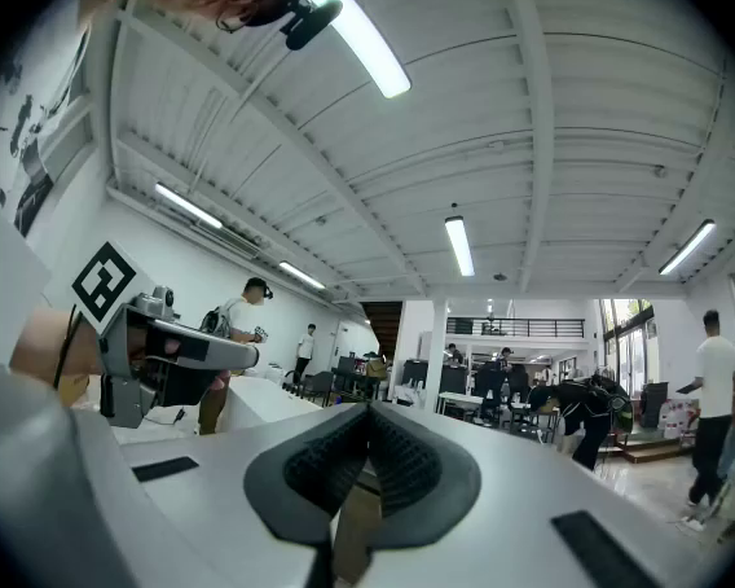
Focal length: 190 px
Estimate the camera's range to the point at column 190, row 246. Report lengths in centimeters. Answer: 349.1 centimeters
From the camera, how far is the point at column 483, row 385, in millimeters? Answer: 3154 millimeters
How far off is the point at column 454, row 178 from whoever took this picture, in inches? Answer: 71.5 inches
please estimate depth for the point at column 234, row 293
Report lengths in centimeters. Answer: 429.4 centimeters
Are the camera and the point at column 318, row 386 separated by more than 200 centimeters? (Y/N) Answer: Y
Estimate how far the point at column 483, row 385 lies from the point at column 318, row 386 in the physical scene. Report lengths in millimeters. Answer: 3192 millimeters
